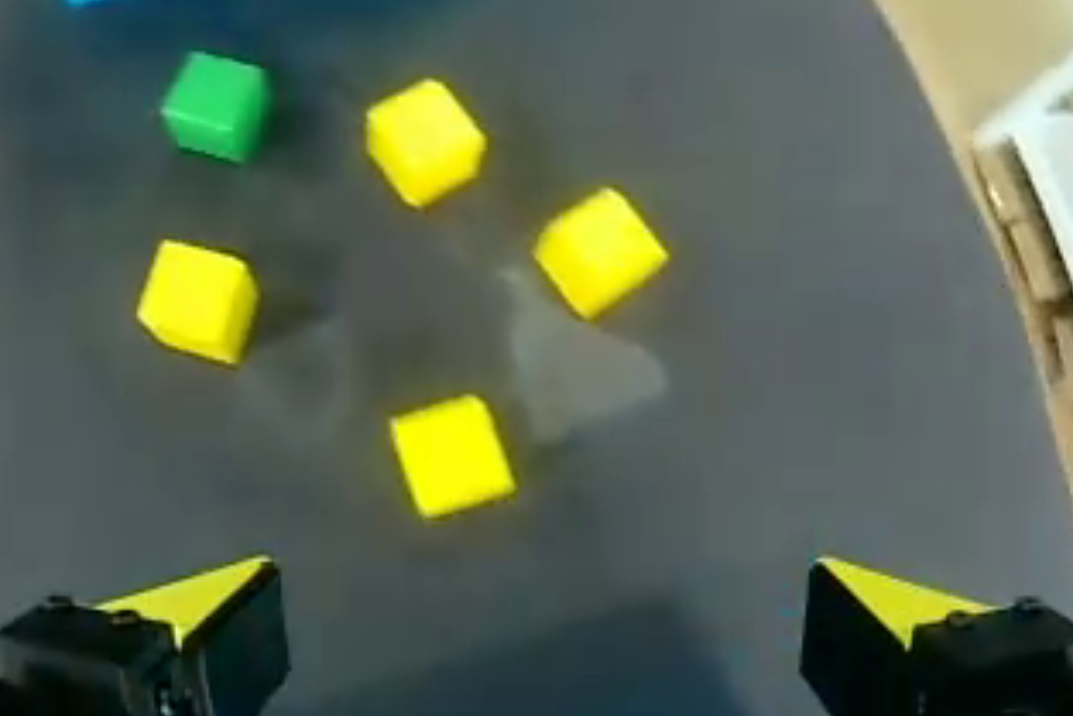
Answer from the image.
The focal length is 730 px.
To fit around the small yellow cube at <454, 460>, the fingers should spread 31 millimetres.
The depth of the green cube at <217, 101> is 241 millimetres.
